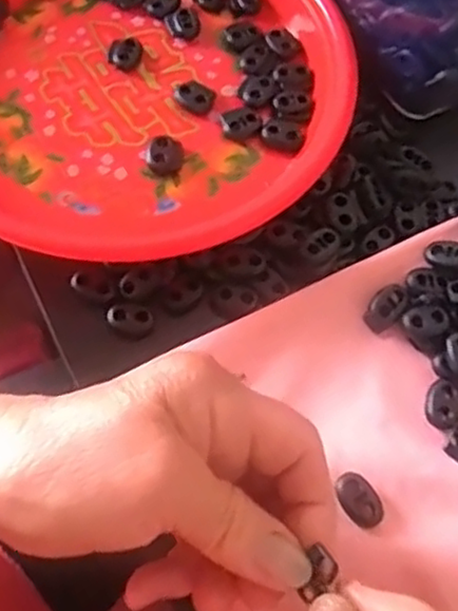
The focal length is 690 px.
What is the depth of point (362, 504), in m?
0.283
